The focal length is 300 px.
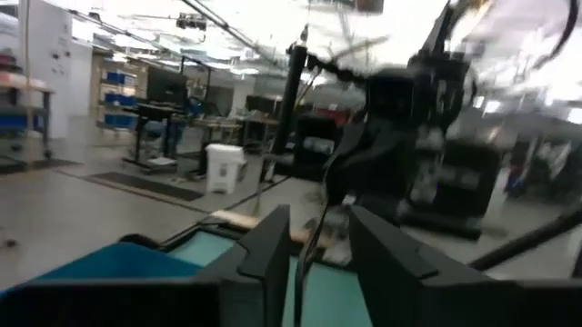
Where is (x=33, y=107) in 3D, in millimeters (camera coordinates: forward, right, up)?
(3882, -3470, 782)

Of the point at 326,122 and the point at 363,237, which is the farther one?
the point at 326,122

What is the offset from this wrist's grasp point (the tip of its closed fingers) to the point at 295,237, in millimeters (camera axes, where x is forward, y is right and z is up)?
(572, -7, -146)

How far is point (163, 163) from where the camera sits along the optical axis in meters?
4.441

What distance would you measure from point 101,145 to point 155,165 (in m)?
1.733

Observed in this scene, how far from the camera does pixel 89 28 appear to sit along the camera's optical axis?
5426 millimetres

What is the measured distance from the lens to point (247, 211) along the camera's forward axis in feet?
11.206

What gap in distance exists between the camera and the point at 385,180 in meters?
0.239

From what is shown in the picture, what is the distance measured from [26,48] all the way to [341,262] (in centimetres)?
609.5

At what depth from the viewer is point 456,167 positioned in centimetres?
23.9

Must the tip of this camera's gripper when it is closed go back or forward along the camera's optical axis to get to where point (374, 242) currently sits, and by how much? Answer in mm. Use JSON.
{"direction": "back", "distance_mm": 31}

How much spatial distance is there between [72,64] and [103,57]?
1.809 feet

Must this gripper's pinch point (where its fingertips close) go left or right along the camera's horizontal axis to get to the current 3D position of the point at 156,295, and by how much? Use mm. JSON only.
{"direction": "left", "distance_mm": 26}

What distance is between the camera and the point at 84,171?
3.798 meters

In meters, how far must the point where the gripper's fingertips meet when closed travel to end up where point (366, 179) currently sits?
0.128

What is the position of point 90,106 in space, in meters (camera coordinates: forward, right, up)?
(5.715, -3.980, 1.167)

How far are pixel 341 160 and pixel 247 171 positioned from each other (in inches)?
197.18

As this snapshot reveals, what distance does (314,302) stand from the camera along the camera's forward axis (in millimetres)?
467

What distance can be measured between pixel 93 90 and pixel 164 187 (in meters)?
3.505

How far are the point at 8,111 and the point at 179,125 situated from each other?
200.1 centimetres

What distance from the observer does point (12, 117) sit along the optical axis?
11.651 ft

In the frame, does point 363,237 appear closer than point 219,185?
Yes

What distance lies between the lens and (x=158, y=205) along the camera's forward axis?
312.5 centimetres

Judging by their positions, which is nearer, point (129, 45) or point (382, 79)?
point (382, 79)

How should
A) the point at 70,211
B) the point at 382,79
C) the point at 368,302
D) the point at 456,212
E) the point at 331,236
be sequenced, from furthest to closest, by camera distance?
the point at 70,211, the point at 331,236, the point at 382,79, the point at 456,212, the point at 368,302

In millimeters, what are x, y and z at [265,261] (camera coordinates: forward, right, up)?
(64, -6, -21)

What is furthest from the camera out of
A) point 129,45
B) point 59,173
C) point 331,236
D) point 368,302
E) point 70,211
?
point 129,45
